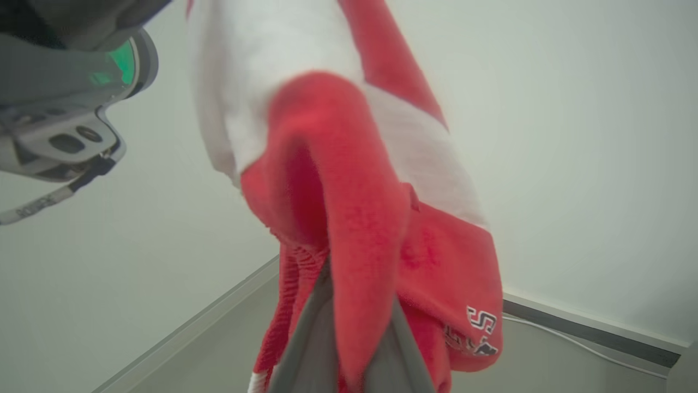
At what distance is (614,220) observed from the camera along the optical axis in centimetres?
45.3

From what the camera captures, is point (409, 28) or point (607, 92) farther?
point (409, 28)

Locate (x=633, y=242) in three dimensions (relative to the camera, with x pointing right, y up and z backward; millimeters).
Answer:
(500, -43, -449)

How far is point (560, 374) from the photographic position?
552mm

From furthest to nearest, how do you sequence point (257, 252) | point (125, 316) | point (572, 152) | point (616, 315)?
1. point (257, 252)
2. point (125, 316)
3. point (616, 315)
4. point (572, 152)

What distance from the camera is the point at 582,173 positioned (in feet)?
1.486

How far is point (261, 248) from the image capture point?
867 mm

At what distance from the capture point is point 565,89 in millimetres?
416

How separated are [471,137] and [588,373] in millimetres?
557

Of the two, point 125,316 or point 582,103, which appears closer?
point 582,103

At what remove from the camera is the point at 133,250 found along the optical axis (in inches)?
23.41

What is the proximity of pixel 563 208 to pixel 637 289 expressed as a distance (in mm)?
207

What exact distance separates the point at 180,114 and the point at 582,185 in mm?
839

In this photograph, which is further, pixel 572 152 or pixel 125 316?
pixel 125 316

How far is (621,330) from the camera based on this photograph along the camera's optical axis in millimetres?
527

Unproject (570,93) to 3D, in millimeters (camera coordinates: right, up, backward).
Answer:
(352, 196, -414)

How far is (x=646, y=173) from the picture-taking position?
1.307 ft

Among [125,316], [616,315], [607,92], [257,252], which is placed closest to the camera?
[607,92]

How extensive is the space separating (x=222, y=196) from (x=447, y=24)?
0.652m

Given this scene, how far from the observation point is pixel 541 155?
47.9cm

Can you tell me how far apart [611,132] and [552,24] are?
0.190 meters

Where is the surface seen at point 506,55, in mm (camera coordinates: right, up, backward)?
(265, 271, -442)

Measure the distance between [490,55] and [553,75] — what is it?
106mm
